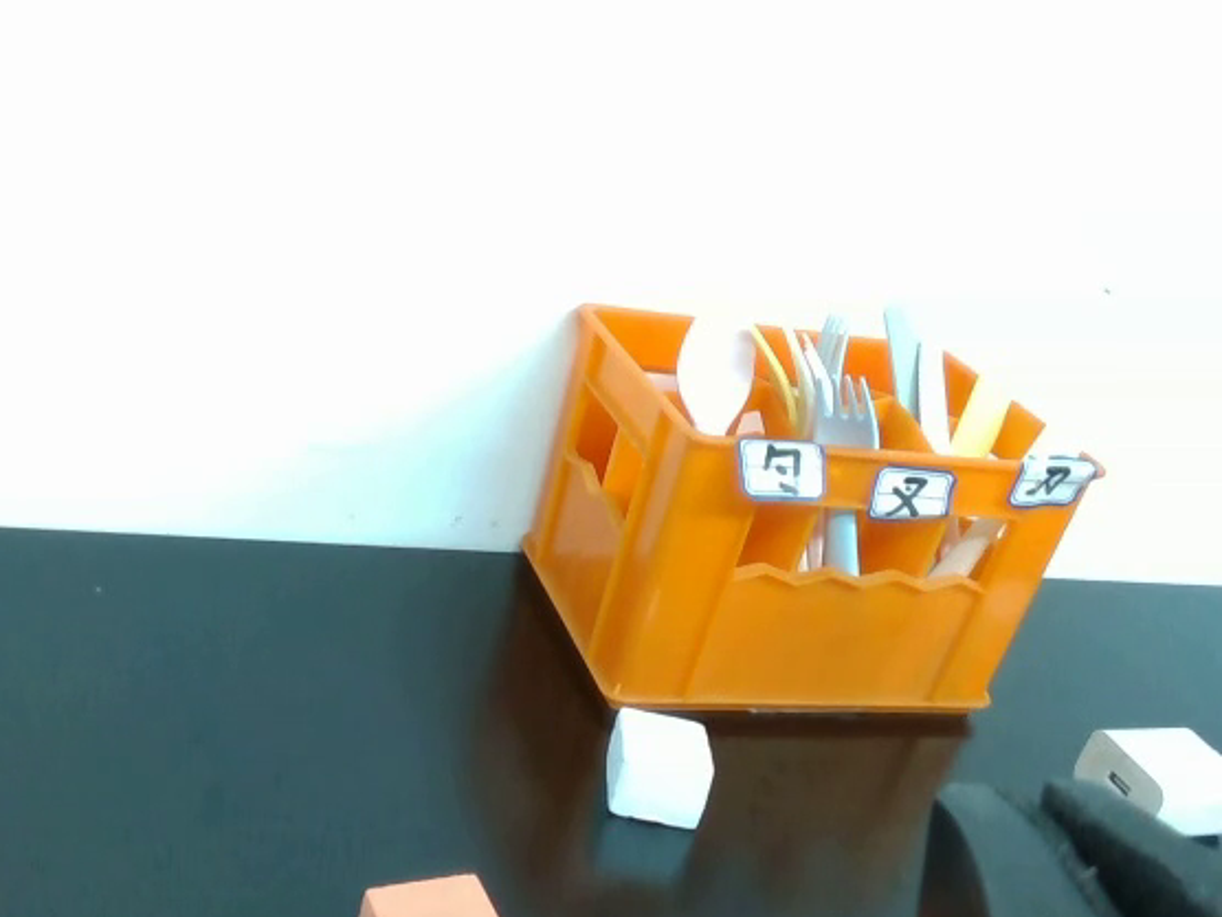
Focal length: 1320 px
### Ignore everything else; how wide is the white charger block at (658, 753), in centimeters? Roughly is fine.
4 centimeters.

